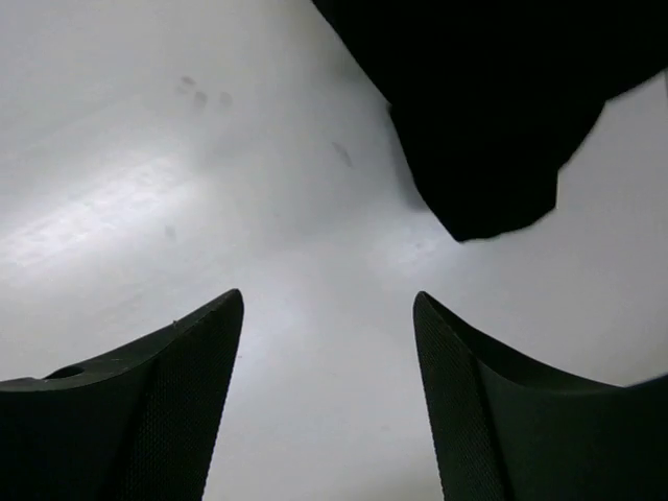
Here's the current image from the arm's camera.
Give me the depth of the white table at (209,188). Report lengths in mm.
About 257 mm.

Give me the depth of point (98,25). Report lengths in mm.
About 220 mm.

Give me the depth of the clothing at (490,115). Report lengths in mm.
About 279 mm.

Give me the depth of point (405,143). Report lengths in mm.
About 275 mm.

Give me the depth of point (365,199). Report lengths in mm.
About 280 mm.

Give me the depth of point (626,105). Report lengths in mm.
About 303 mm.

